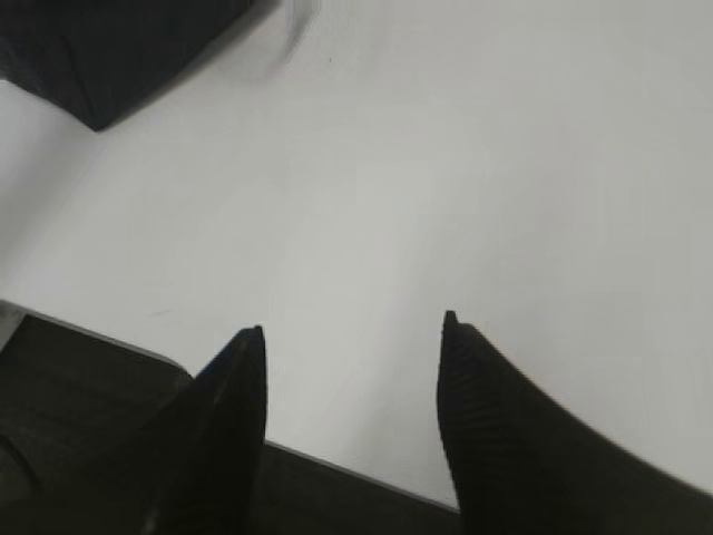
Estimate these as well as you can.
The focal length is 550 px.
- the lunch bag located at <106, 50> observed depth: 37.9 cm.
- depth to pixel <505, 425>: 8.1 cm.
- closer one (pixel <481, 386>, pixel <604, 98>): Pixel <481, 386>.
